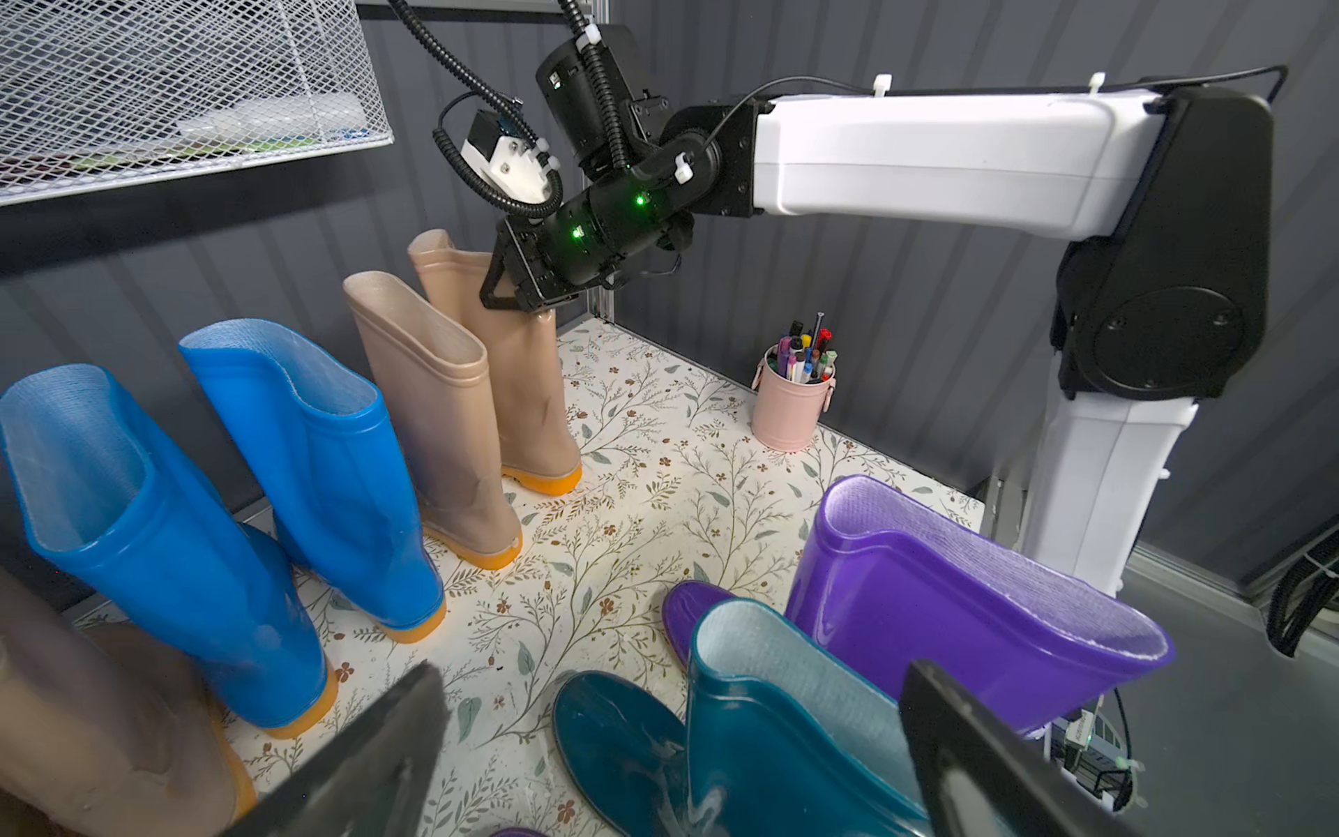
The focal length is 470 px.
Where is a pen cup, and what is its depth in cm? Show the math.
Position in the image: (788, 408)
Edges: (757, 395), (818, 417)
Apparent span = sqrt((818 - 757)**2 + (417 - 395)**2) = 65 px
Actual span ~ 8.7 cm
Depth = focal length * actual span / apparent span = 470 * 8.7 / 65 = 62.9 cm
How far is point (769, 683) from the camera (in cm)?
18.4
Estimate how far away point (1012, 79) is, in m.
0.467
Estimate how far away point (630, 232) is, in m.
0.337
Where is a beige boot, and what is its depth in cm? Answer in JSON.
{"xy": [429, 361], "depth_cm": 33.6}
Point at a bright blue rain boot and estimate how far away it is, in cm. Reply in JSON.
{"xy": [304, 413], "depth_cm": 29.4}
